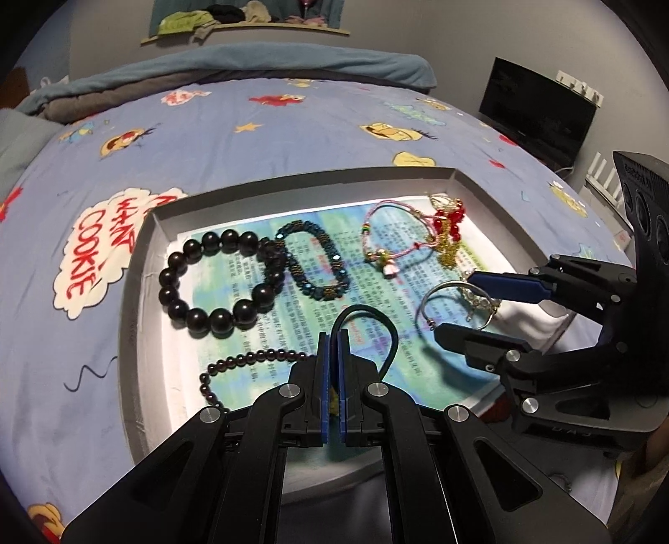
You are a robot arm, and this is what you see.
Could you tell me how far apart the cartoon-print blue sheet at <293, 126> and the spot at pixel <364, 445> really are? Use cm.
42.1 cm
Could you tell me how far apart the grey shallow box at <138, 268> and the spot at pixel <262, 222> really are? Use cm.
10.2 cm
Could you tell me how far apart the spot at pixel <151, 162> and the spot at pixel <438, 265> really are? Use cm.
35.5 cm
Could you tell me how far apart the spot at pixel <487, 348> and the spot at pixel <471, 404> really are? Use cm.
4.1 cm
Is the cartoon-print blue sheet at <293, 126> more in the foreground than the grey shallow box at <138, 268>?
No
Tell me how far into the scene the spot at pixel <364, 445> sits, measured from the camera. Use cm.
6.6 cm
